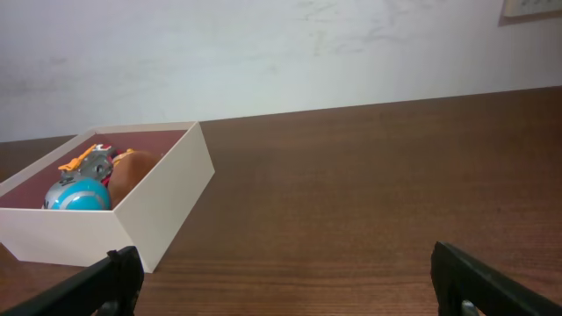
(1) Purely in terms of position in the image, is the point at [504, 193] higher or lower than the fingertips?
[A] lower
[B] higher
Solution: [B] higher
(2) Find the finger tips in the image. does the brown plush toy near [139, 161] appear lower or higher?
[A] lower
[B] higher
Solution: [B] higher
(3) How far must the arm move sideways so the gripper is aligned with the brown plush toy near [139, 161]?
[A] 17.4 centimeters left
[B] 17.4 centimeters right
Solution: [A] 17.4 centimeters left
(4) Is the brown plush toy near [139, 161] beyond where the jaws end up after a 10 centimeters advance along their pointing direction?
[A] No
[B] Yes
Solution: [B] Yes
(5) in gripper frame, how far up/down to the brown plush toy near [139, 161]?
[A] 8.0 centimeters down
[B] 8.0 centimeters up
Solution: [A] 8.0 centimeters down
